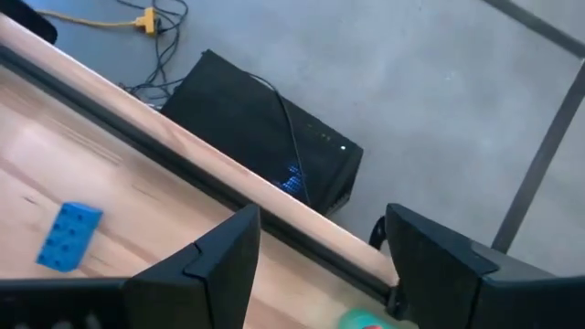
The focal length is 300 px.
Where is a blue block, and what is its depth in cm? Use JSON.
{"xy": [68, 236], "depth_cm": 29.9}
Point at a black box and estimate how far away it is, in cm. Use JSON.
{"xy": [264, 123], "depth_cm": 70.2}
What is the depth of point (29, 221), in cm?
31.7
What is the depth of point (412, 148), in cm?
122.8
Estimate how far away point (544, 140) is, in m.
1.276
